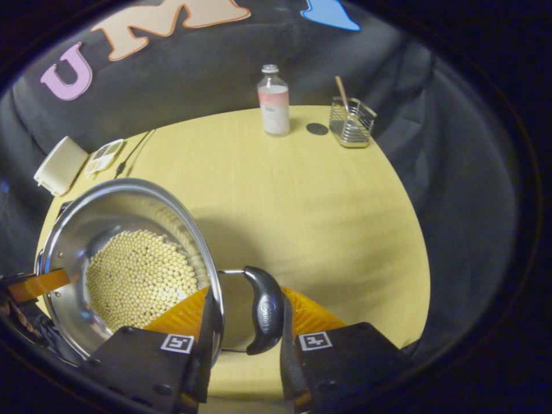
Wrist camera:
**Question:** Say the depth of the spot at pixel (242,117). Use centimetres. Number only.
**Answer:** 45.9

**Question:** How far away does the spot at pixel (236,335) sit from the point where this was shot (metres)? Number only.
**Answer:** 0.193

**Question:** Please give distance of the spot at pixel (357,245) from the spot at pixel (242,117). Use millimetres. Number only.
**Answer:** 457

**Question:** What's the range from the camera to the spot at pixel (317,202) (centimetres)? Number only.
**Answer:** 30.8

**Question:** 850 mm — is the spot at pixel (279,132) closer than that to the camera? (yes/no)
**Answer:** yes

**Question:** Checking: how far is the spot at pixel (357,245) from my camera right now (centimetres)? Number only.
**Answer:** 26.7

